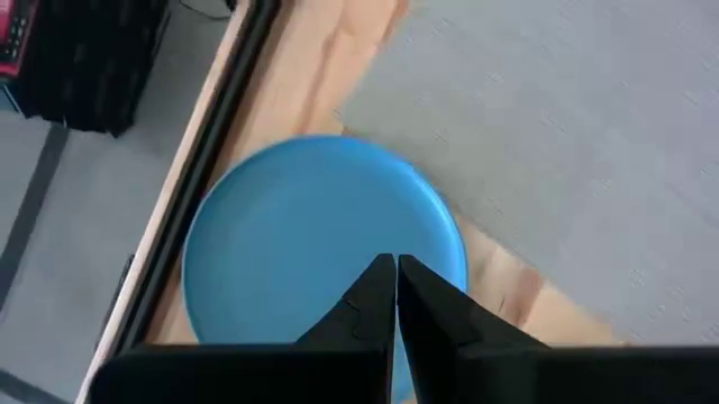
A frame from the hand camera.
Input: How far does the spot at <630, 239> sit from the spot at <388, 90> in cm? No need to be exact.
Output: 26 centimetres.
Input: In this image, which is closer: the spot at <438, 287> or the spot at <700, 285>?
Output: The spot at <438, 287>.
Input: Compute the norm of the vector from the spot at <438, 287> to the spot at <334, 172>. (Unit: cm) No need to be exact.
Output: 27 centimetres.
